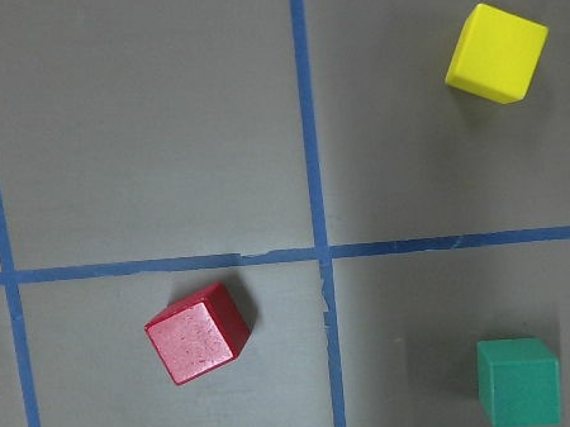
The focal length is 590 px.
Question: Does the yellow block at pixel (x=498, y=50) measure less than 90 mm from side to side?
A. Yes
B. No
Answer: A

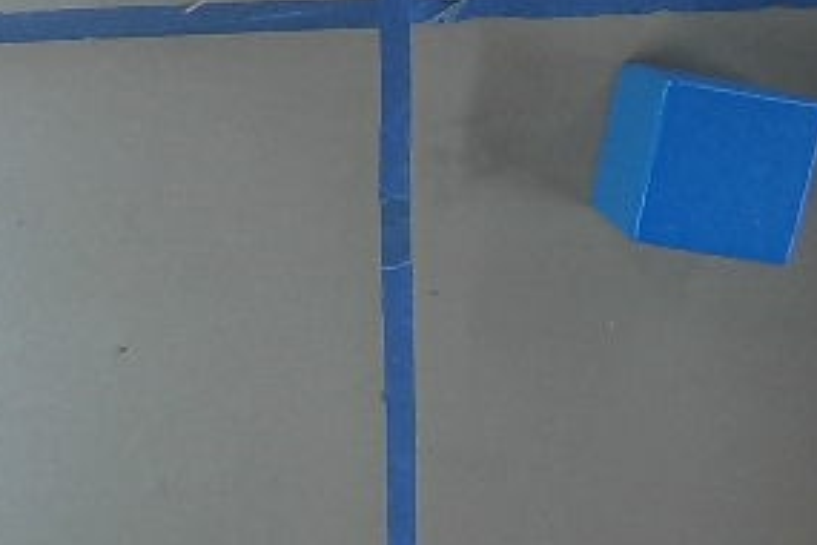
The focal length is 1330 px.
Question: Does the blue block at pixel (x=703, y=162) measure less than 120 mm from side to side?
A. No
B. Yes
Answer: B

